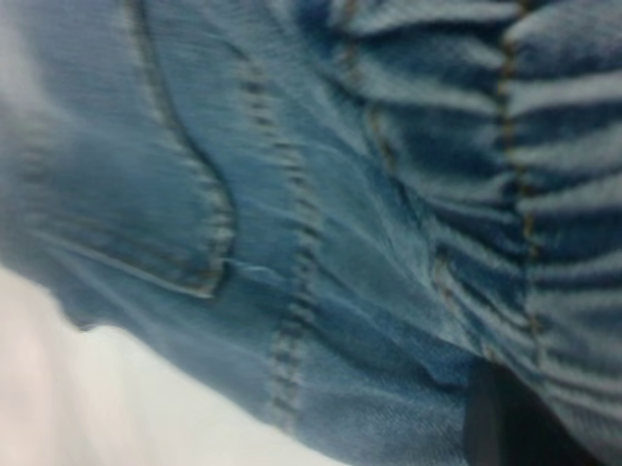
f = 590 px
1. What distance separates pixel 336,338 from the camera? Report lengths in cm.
Roughly 18.3 cm from the viewpoint.
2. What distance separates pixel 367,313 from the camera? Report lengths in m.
Pixel 367,313 sits about 0.174 m away.
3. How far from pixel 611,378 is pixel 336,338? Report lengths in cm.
approx 8.7 cm
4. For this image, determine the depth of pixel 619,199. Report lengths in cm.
10.6 cm from the camera.
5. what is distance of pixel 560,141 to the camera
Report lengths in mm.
It's 112 mm away.
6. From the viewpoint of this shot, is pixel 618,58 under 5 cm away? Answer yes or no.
no
